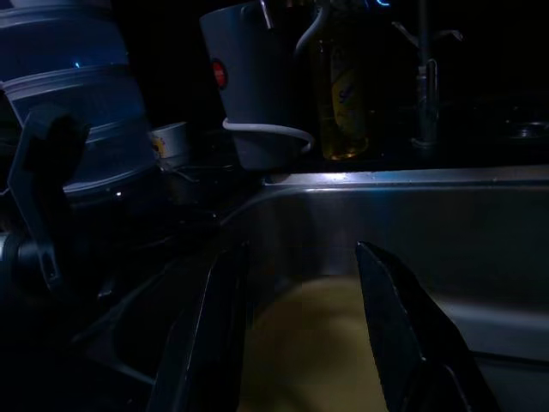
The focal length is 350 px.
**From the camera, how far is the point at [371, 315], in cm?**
About 9.4 centimeters

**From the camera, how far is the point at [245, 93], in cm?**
About 51.6 centimeters

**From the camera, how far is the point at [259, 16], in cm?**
About 47.7 centimeters

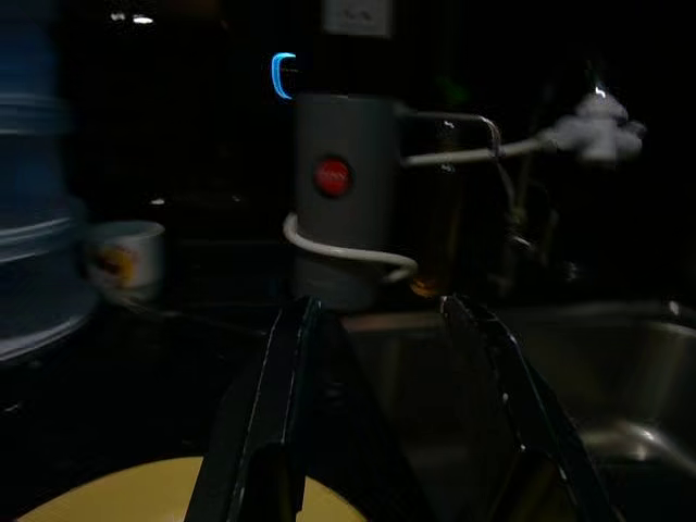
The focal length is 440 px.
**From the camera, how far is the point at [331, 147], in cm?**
About 46.8 centimeters

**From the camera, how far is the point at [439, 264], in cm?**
About 57.4 centimeters

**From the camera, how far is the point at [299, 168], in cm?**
About 49.6 centimeters

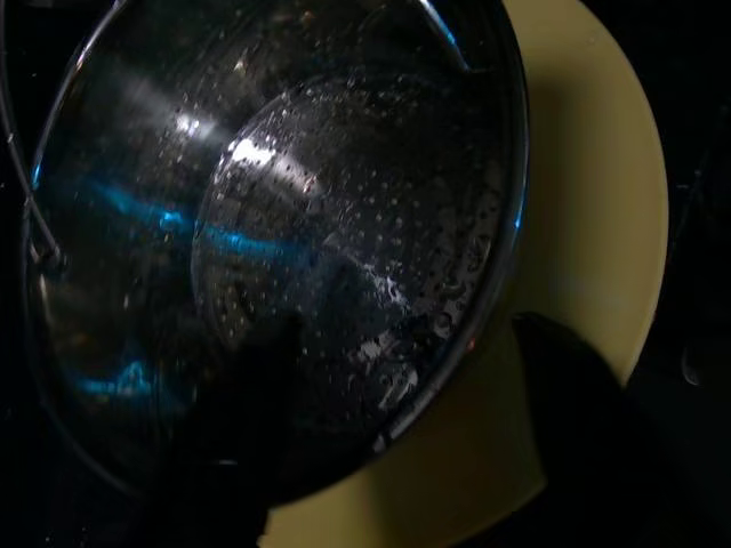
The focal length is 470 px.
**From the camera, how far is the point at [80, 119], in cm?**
About 17.0 centimeters

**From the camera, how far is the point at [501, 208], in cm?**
About 8.2 centimeters

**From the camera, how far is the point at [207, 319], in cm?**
About 17.3 centimeters

